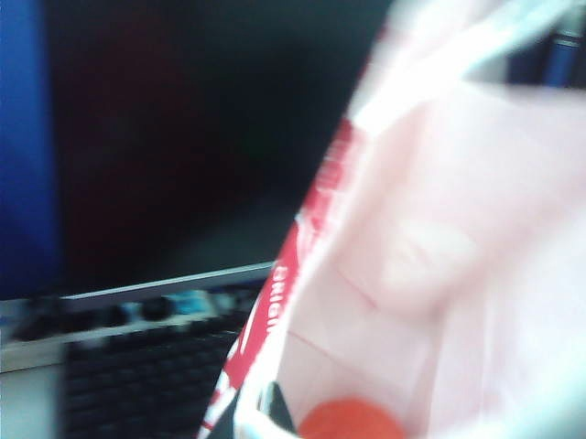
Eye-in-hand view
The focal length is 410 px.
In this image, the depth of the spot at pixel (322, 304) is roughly 188 millimeters.
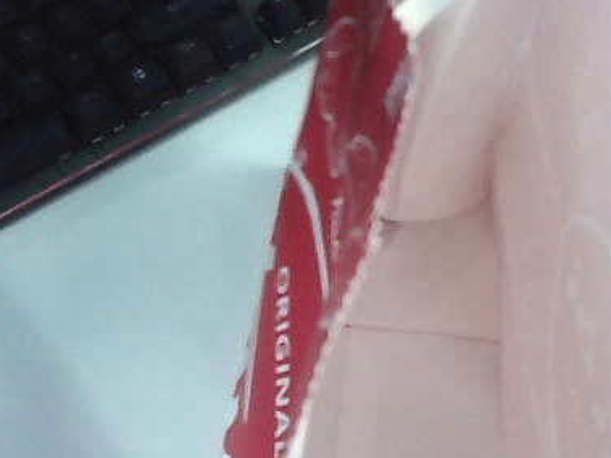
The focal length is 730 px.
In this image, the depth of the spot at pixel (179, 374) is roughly 327 millimeters.
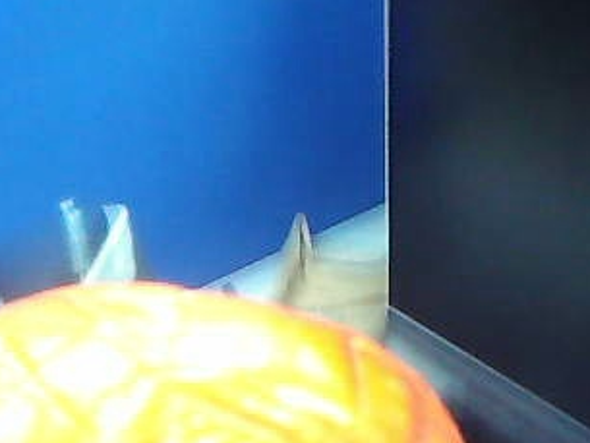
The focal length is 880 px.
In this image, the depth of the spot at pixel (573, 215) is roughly 358 millimeters.
